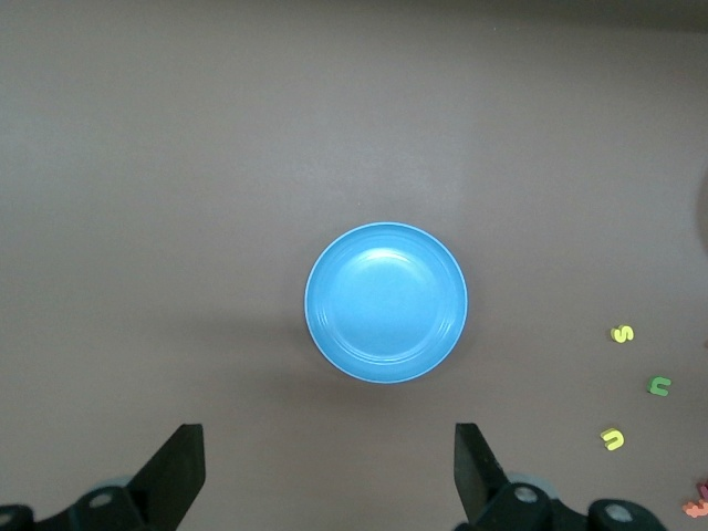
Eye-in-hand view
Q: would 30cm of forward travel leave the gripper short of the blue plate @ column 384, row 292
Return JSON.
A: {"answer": true}
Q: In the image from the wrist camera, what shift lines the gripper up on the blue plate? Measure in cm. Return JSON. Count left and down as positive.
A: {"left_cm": -4.3, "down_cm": -0.2}
